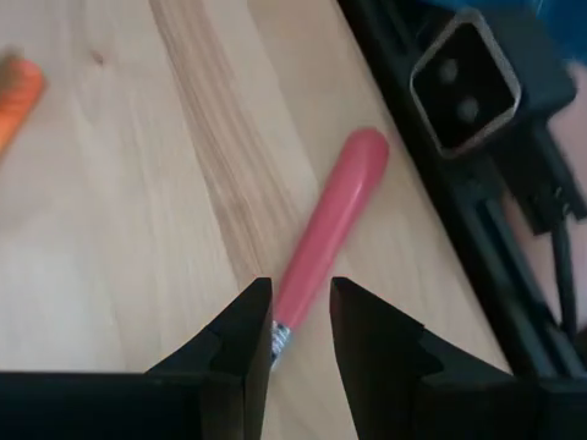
Query: Say whether the pink handle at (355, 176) is left of the gripper. Yes or no?
Result: no
Query: Please report the up or down distance, in the wrist camera image, between the gripper's pointing line and the pink handle.
Result: up by 1.6 centimetres
